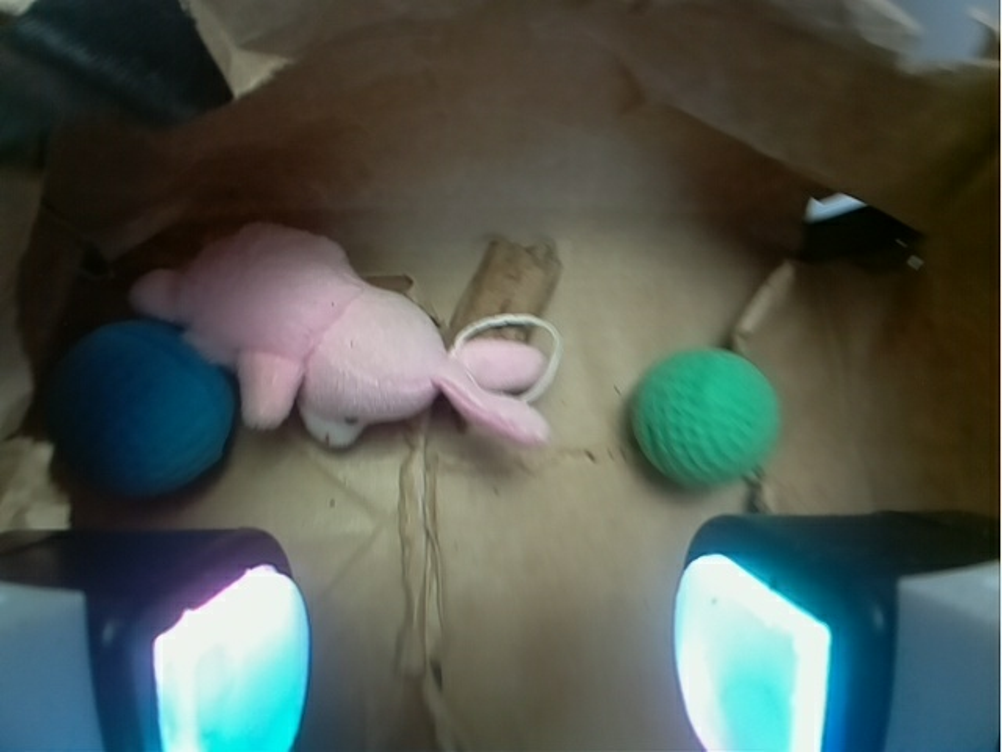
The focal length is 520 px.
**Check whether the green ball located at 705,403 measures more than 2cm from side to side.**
Yes

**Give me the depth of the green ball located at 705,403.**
13.4cm

